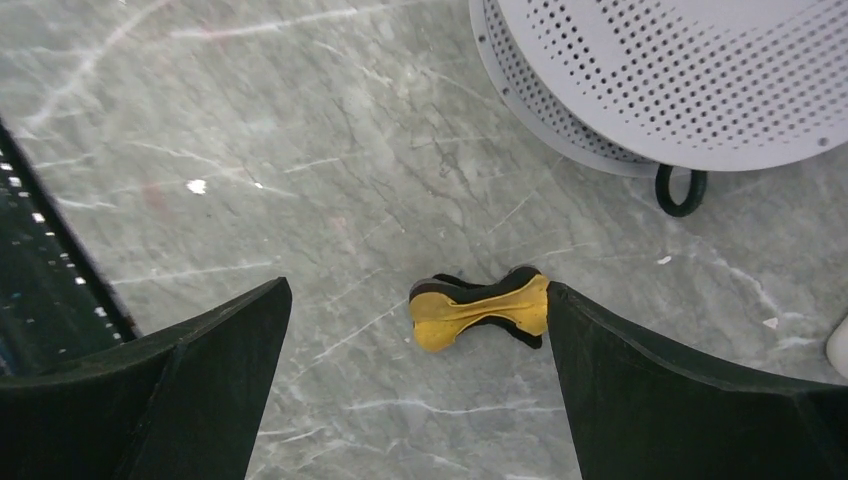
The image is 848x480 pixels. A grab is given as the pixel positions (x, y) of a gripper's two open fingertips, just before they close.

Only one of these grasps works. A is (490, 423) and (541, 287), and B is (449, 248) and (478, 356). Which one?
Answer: B

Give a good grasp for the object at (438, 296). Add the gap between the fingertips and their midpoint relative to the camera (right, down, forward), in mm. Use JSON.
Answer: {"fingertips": [[471, 259], [476, 343]], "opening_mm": 47, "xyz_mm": [23, 35, 239]}

